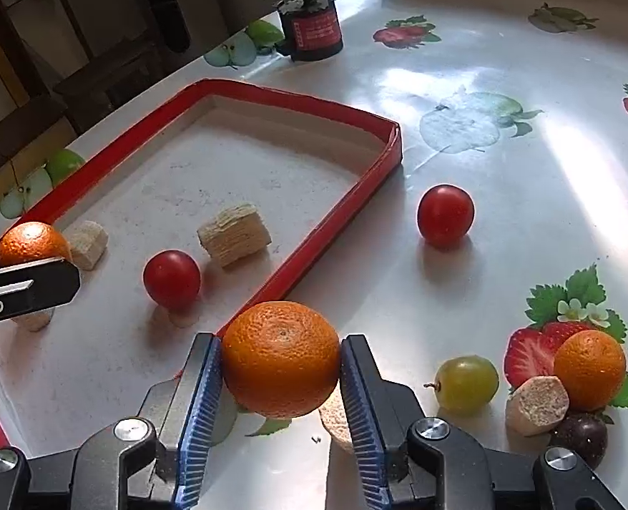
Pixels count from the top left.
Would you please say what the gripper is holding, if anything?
A small orange citrus fruit
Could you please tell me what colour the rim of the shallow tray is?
The rim of the tray is red.
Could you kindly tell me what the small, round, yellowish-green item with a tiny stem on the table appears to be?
It appears to be a green grape.
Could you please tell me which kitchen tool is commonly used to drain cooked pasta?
A colander
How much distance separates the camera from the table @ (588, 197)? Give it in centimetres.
23.9
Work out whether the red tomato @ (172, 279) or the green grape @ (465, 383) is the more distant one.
red tomato
